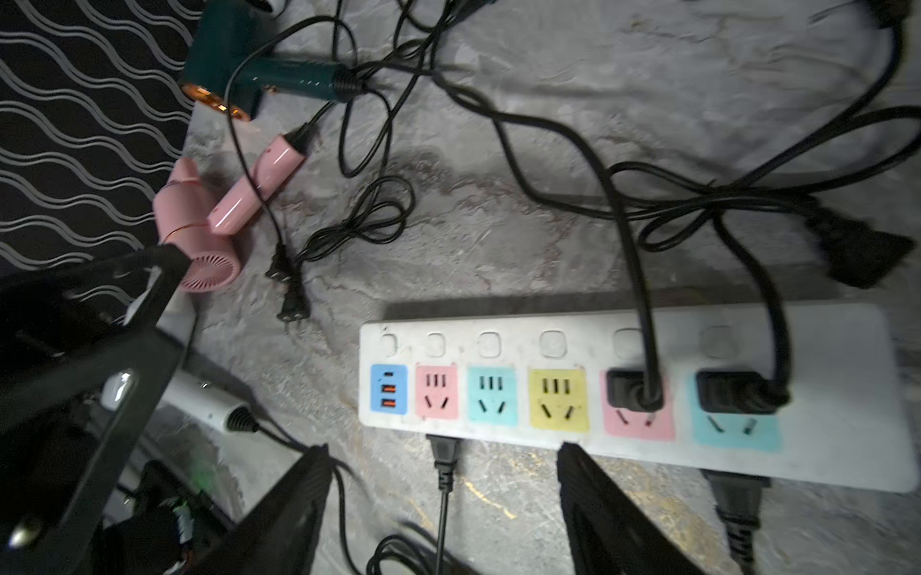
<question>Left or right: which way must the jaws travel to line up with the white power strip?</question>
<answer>right</answer>
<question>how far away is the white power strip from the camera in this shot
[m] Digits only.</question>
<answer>0.220</answer>
